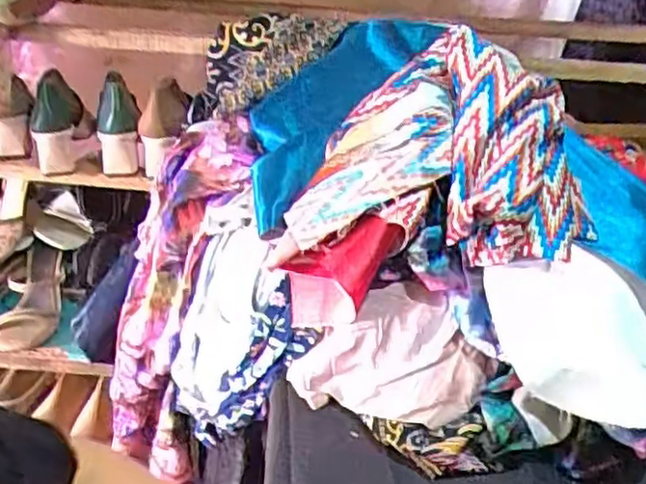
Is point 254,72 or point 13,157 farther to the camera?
point 13,157

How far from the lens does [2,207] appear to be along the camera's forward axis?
1.19 m

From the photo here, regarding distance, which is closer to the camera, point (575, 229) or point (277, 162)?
point (575, 229)

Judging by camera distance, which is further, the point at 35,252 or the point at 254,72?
the point at 35,252

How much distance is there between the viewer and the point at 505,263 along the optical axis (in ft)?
1.98

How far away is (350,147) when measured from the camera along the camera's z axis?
2.150 feet

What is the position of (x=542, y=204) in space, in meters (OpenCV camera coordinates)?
(0.189, -0.032, 0.594)

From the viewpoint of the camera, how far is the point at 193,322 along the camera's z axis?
0.74m

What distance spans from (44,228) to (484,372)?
2.866 ft

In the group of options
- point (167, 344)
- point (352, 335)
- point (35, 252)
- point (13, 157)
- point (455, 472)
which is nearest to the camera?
point (455, 472)

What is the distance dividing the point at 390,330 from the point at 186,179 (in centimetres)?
29.1

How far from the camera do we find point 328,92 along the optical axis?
2.528 feet

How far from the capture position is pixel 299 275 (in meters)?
0.65

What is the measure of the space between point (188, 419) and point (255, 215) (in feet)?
1.02

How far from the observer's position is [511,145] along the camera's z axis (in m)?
0.61

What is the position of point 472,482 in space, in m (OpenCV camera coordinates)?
(0.124, 0.199, 0.567)

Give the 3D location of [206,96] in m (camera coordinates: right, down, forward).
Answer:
(-0.153, -0.191, 0.905)

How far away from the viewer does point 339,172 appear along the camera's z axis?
2.092 ft

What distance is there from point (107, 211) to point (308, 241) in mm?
660

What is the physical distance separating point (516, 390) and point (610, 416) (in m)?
0.07

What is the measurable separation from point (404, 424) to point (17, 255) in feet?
2.71

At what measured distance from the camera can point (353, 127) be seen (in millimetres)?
667

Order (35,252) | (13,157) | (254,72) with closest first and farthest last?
(254,72) < (13,157) < (35,252)
